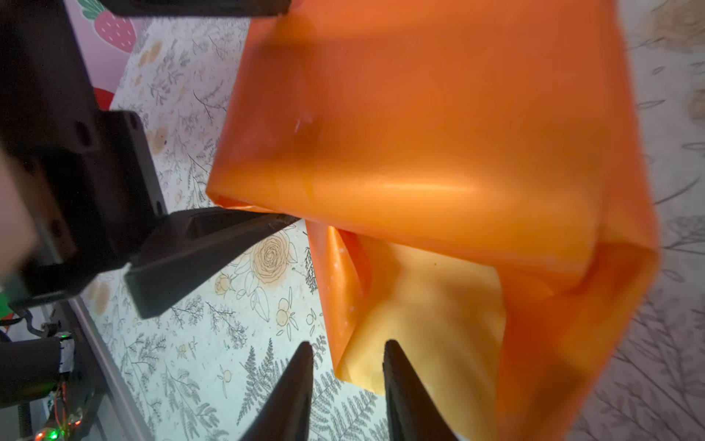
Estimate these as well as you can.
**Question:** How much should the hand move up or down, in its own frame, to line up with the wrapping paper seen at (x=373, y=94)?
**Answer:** up: 3 inches

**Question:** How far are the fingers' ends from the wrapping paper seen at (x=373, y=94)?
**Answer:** approximately 3 inches

